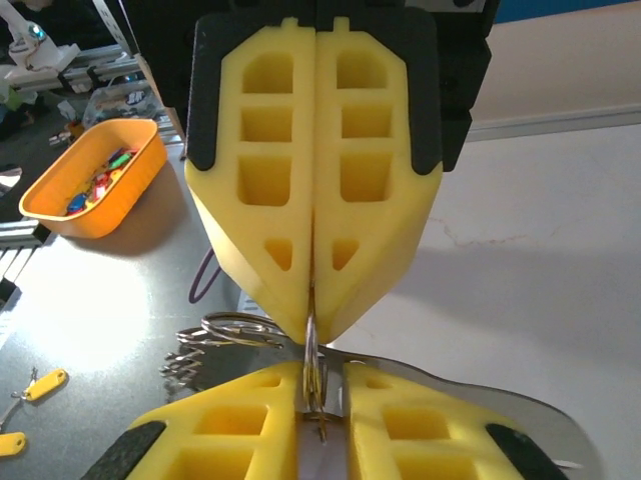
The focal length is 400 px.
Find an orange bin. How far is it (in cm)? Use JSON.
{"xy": [45, 200], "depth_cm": 65.4}
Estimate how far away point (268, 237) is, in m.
0.074
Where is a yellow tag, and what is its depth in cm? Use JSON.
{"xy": [52, 380], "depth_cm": 48.0}
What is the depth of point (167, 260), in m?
0.578
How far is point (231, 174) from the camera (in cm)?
7.7
